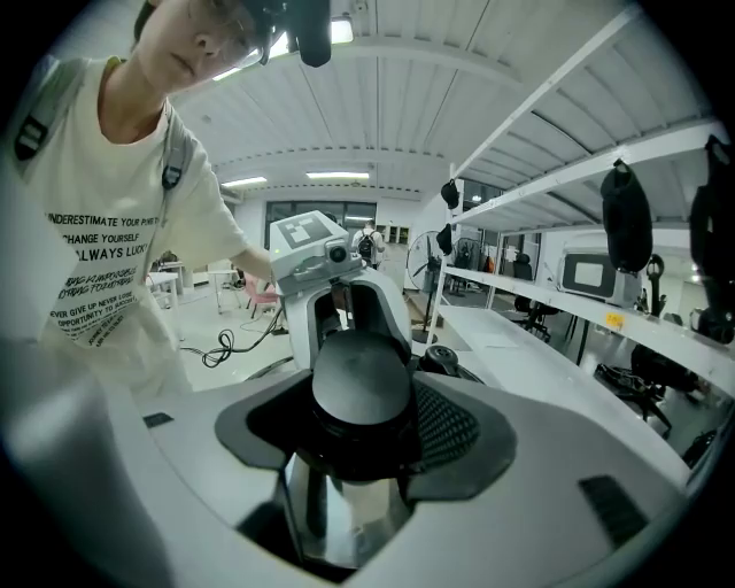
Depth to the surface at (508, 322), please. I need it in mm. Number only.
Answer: 1208
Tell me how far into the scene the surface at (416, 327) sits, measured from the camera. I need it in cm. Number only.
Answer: 260.8
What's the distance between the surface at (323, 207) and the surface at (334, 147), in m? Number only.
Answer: 2.170
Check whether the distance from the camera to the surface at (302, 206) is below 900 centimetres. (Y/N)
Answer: Y
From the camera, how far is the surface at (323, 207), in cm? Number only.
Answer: 458.4
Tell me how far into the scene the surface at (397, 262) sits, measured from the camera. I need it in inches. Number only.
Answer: 168.7
